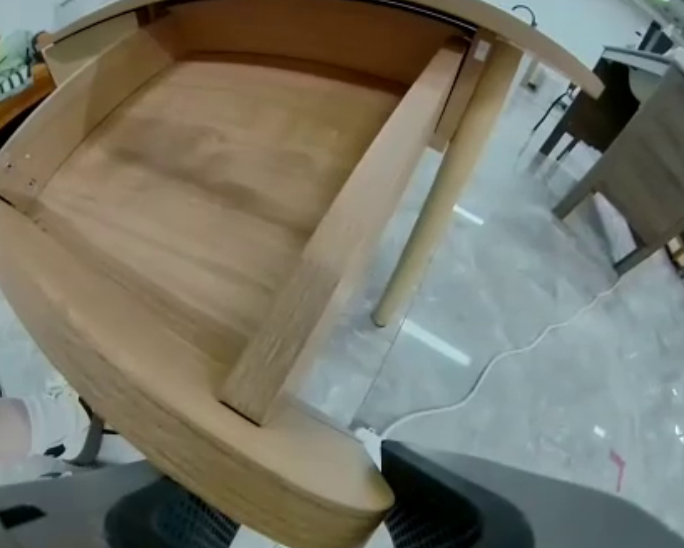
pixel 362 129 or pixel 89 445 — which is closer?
pixel 362 129

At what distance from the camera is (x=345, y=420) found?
1.209 ft

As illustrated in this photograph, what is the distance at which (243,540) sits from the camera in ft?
0.753

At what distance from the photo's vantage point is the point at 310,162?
0.569 ft

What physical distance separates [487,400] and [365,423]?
26.1 centimetres

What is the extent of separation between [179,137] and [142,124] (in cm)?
6.5

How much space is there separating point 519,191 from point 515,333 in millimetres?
676

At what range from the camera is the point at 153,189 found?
0.521 ft

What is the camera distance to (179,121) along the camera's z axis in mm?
192

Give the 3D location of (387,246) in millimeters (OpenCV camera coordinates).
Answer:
(105, -65, 592)

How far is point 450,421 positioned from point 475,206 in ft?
2.128

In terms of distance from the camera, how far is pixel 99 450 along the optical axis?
241 mm

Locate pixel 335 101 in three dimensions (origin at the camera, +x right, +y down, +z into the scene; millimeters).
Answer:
(-3, -153, 208)

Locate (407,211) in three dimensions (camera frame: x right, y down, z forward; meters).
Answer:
(0.174, -0.169, 0.676)

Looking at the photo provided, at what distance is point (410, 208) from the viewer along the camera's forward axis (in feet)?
2.258

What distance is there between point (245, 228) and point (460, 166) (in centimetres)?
21.4

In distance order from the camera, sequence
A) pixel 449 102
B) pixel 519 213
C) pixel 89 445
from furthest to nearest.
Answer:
pixel 519 213
pixel 89 445
pixel 449 102

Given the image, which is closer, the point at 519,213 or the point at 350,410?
the point at 350,410

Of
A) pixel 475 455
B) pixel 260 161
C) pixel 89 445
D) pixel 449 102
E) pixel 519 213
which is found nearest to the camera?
pixel 260 161

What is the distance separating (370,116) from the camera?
201 millimetres

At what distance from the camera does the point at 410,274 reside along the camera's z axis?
37.2cm

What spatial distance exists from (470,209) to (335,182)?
0.723 metres

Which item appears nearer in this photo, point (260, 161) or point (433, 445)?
point (260, 161)
